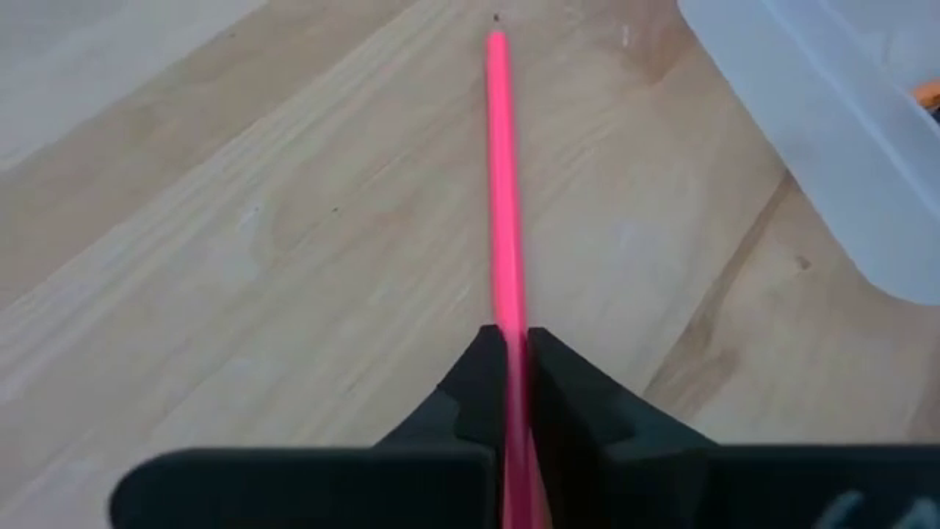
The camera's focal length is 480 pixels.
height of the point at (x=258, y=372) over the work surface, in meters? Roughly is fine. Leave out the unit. 0.00
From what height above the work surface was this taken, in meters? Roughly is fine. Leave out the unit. 0.10
